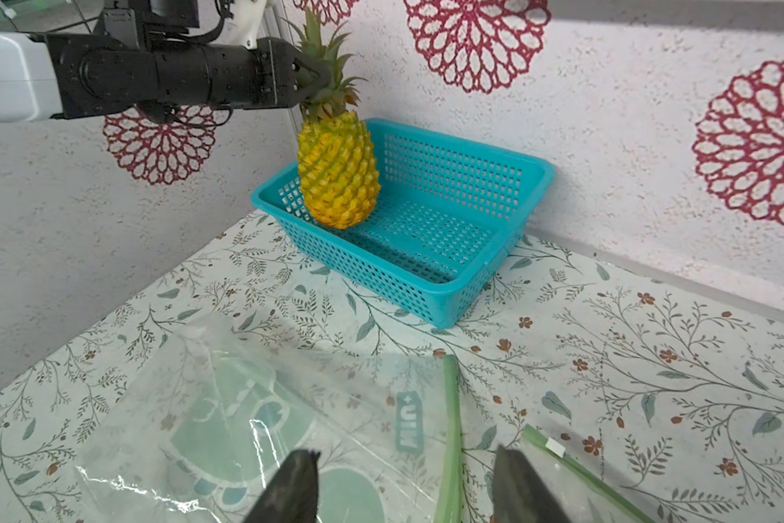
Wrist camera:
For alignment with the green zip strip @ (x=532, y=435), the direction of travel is right.
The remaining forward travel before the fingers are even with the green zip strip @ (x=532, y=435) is 0.193 m.
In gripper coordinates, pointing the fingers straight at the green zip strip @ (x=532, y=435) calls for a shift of 0.106 m to the right and 0.219 m down.
